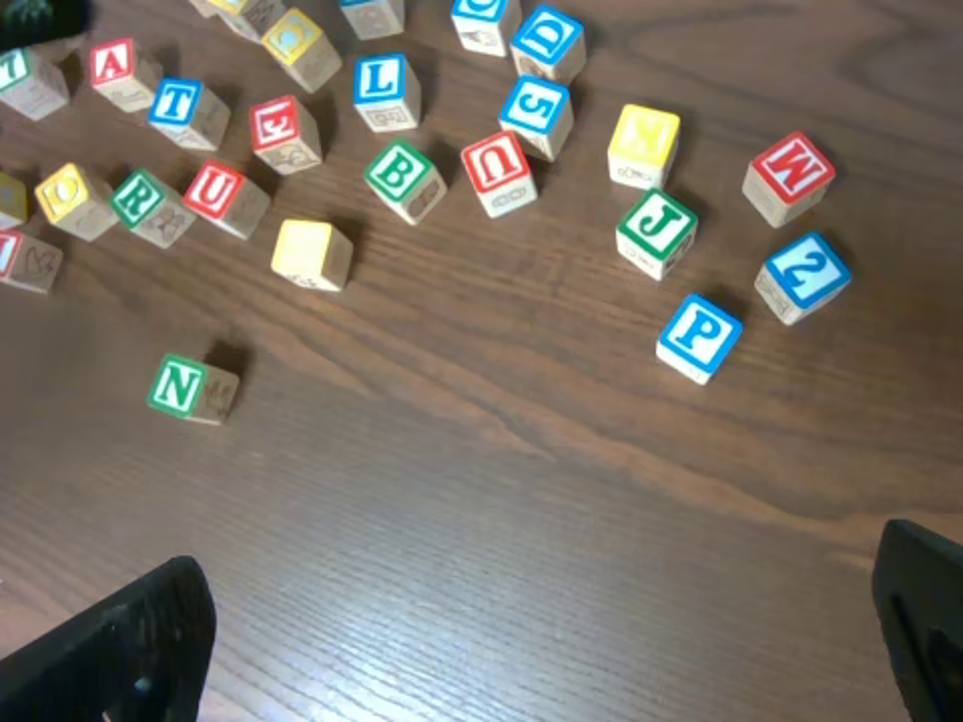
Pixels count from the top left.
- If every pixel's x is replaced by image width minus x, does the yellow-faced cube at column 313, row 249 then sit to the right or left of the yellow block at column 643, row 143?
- Right.
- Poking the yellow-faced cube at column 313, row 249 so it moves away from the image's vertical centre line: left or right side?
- Right.
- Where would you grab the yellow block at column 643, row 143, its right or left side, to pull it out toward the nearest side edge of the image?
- Right.
